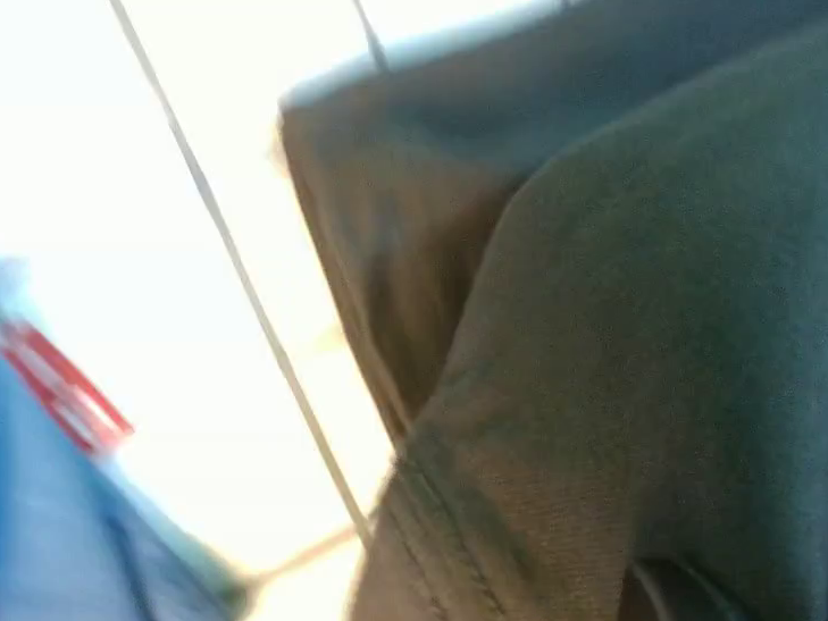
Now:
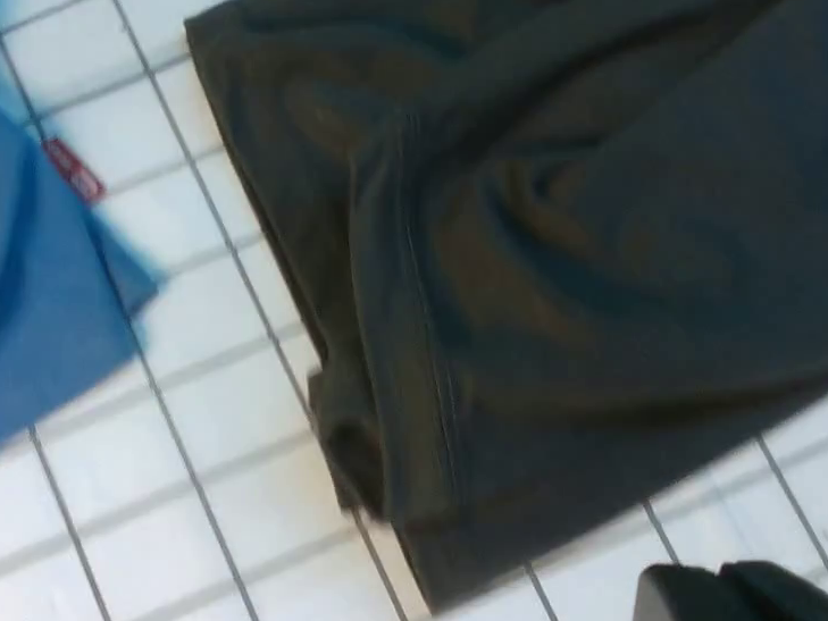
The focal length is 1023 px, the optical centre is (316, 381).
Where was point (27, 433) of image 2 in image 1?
out of view
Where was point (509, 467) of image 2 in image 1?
out of view
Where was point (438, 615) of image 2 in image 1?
out of view
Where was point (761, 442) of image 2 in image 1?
out of view
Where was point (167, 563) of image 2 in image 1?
out of view
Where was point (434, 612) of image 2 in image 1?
out of view
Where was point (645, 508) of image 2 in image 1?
out of view
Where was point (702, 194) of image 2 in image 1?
out of view
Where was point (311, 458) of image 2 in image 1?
out of view
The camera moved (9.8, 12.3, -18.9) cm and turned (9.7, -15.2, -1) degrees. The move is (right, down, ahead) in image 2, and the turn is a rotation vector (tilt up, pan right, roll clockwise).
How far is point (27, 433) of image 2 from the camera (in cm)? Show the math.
In image 1: out of view, so can't triangulate
Estimated depth ≈ 36.9 cm
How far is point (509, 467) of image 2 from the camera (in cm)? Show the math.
In image 1: out of view, so can't triangulate
Estimated depth ≈ 32.4 cm
